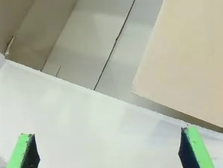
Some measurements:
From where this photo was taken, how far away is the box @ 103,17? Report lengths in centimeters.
48.4 centimeters.
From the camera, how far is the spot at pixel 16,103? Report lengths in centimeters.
35.1 centimeters.
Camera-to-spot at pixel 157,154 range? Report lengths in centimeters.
27.1 centimeters.
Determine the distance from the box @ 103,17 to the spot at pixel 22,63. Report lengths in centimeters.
16.7 centimeters.
